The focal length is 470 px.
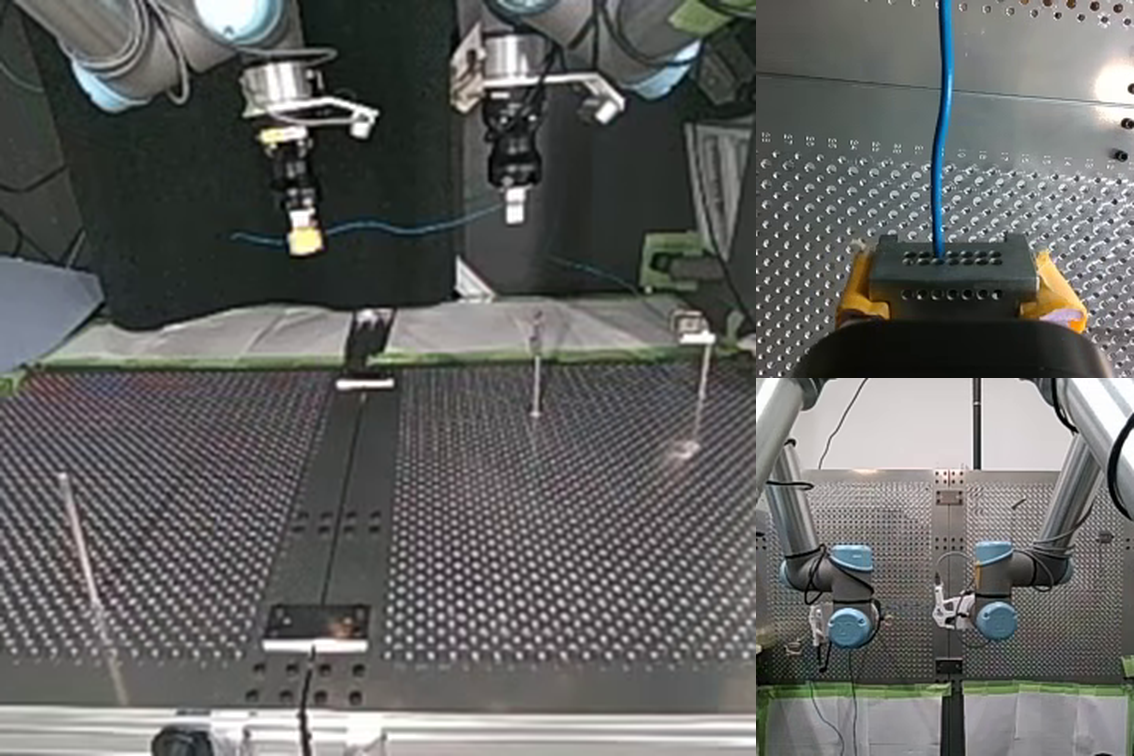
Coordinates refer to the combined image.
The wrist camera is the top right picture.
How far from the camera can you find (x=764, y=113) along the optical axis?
0.430 meters

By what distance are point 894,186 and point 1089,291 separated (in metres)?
0.225

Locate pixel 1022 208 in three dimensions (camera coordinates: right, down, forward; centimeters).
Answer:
(7.5, 1.9, 45.6)

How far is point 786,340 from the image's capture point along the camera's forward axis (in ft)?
1.628

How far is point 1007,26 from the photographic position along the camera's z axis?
0.410 metres

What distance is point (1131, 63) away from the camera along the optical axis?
16.50 inches

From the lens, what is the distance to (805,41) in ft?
1.355

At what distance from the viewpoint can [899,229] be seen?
1.516ft

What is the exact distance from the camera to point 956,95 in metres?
0.426

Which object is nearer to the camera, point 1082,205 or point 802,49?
point 802,49

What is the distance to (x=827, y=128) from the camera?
434 mm

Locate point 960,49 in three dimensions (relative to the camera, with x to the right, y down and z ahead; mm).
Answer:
(13, -121, 415)

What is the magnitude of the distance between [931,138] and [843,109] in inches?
3.28

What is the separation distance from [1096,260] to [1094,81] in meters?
0.175

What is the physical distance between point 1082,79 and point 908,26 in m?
0.159

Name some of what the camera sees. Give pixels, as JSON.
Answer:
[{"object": "blue cable", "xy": [939, 143]}]

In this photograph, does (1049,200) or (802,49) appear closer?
(802,49)

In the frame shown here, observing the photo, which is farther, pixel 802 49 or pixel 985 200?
pixel 985 200
